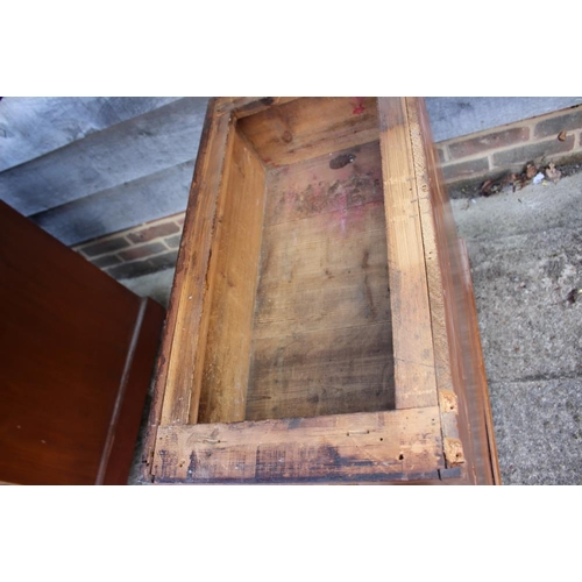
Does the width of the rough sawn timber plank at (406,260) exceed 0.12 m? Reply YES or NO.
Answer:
NO
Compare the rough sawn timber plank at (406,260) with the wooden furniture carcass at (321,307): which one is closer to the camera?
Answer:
rough sawn timber plank
